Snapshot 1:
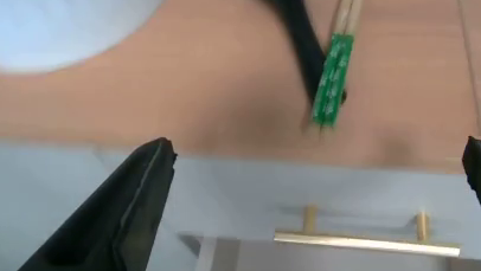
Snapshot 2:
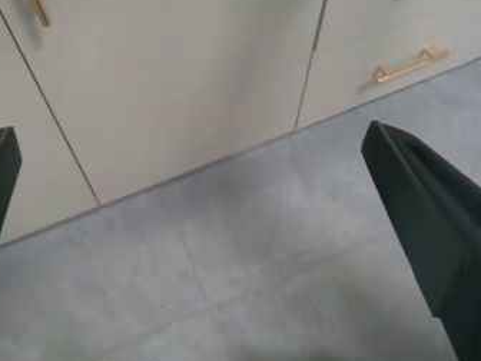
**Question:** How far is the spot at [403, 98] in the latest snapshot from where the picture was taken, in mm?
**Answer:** 1086 mm

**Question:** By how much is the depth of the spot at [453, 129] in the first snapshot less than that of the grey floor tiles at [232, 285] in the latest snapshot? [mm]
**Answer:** 680 mm

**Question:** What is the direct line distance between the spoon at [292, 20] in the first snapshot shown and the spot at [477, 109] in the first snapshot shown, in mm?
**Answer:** 133 mm

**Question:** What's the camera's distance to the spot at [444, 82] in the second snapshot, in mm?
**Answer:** 1111 mm

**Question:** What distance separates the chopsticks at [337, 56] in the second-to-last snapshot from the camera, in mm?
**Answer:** 248 mm

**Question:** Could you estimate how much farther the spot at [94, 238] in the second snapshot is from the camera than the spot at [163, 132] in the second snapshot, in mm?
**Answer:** 177 mm

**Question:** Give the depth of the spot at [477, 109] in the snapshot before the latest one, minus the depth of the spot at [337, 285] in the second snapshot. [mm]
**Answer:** -686 mm

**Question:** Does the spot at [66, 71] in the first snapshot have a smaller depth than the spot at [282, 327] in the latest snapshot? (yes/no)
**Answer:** Yes

